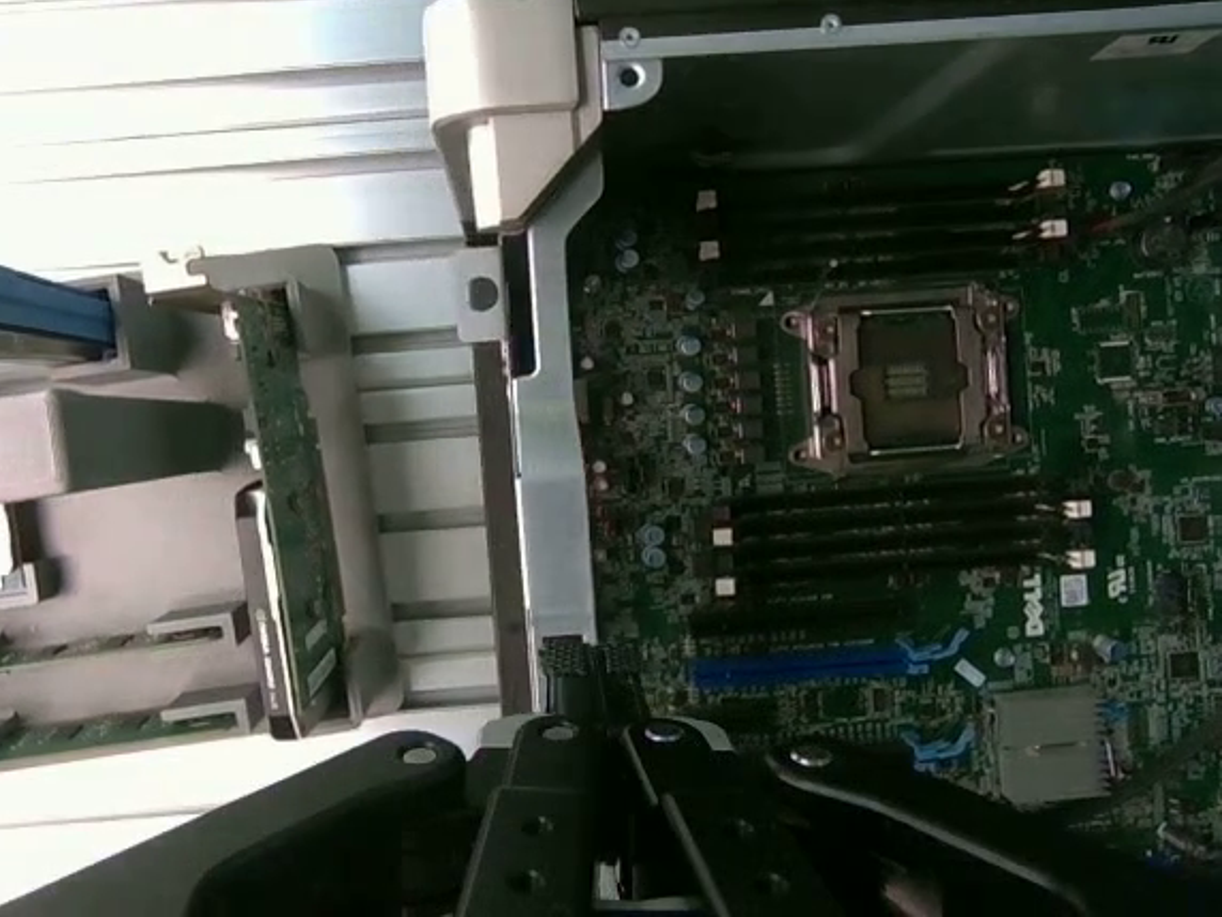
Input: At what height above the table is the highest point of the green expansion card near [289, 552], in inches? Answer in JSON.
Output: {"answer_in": 3}
